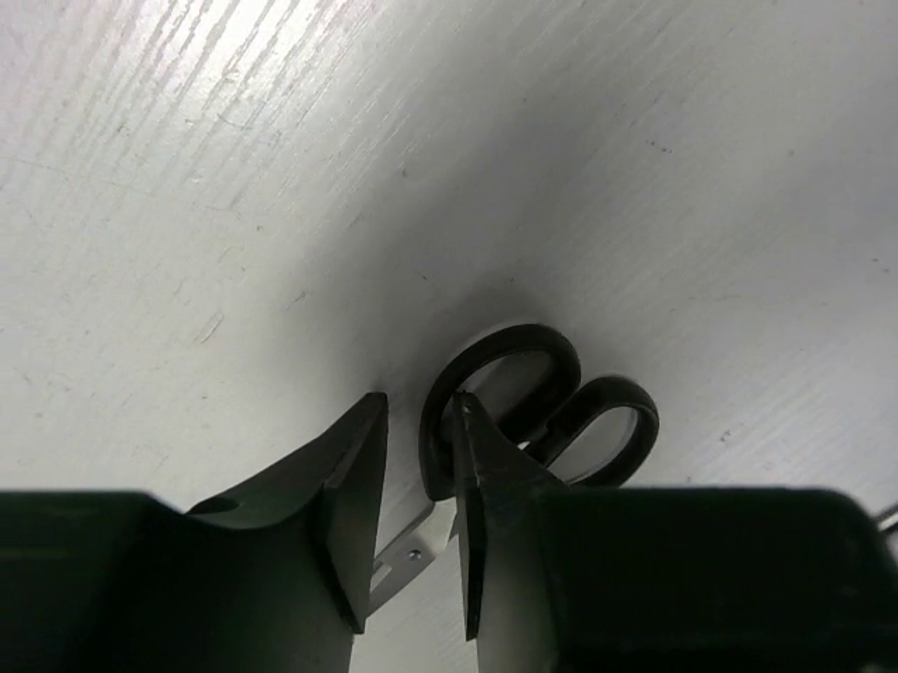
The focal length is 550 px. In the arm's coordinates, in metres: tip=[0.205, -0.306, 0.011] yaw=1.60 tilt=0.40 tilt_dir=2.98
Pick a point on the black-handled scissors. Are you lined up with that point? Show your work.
Black-handled scissors: pixel (550, 414)
Spot straight below the gripper: (418, 403)
Gap right in the image ~ 0.034 m
Gap up in the image ~ -0.001 m
Image right, in the arm's axes = (cos(yaw), sin(yaw)) = (cos(1.60), sin(1.60)) = (-0.029, 1.000)
Image up, in the arm's axes = (-sin(yaw), cos(yaw)) = (-1.000, -0.029)
Move = gap right * image right + gap up * image up = 0.034 * (-0.029, 1.000) + (-0.001) * (-1.000, -0.029) = (0.000, 0.034) m
Goal = tip + move = (0.205, -0.306) + (0.000, 0.034) = (0.205, -0.272) m
Length of the move = sqrt(0.000**2 + 0.034**2) = 0.034 m
Lined up (within 0.02 m)? 0.034 >= 0.02, so no
